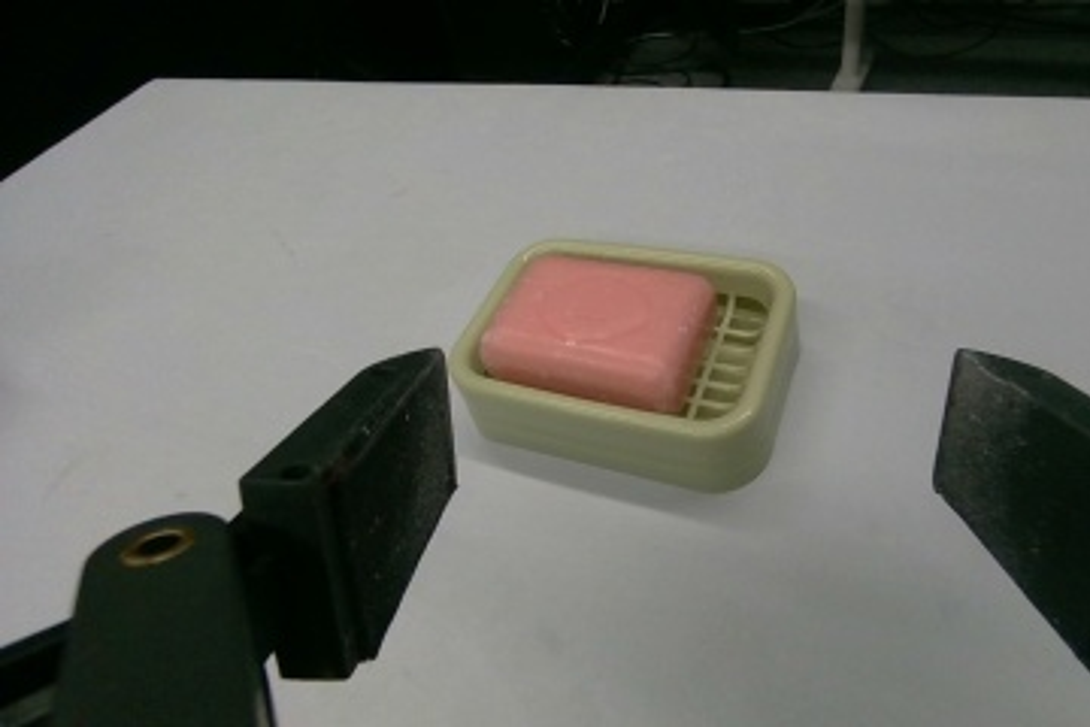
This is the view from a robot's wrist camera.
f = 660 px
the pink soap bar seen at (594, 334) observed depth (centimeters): 22.8
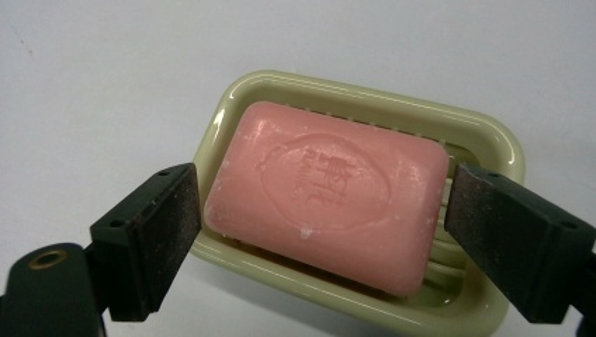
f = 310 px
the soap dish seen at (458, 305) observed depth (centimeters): 10.0
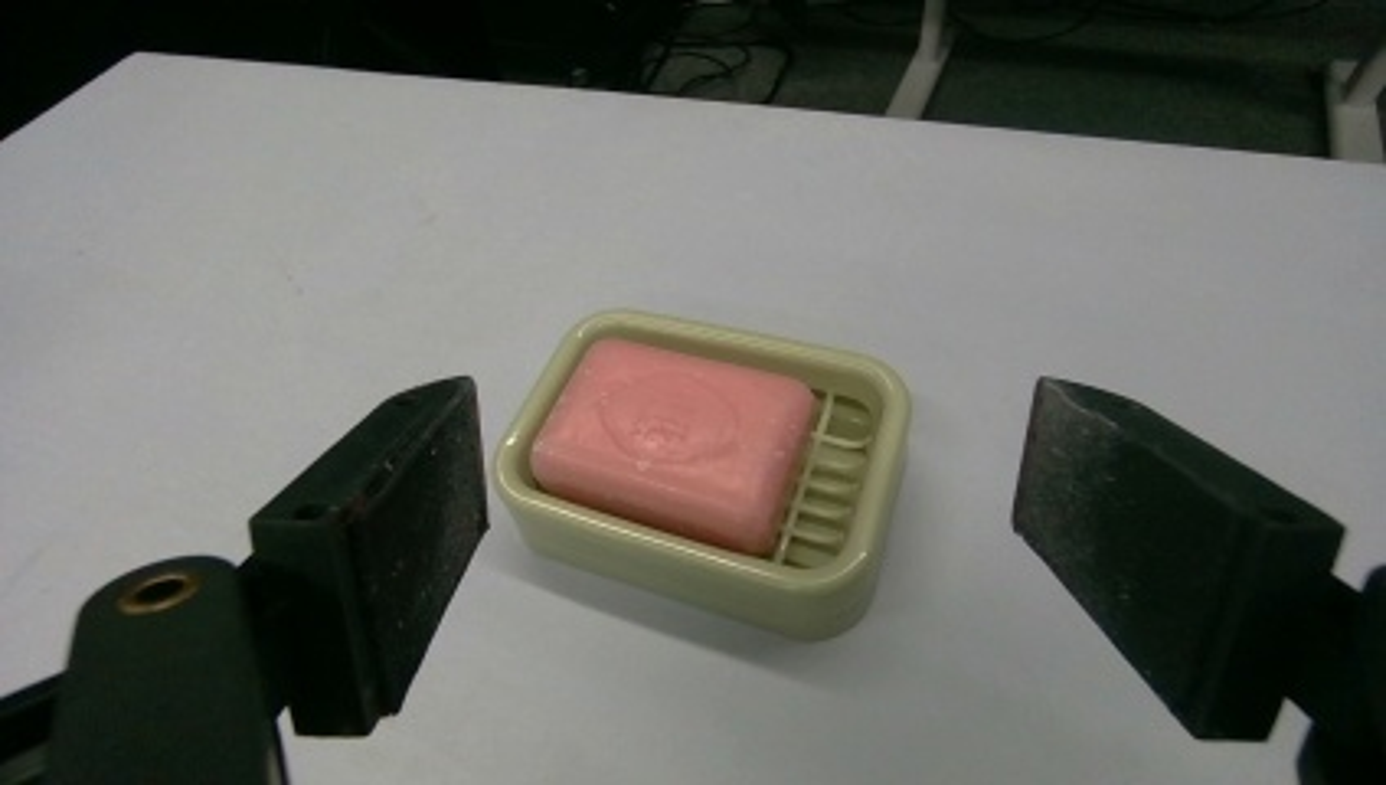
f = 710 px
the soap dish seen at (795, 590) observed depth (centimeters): 18.9
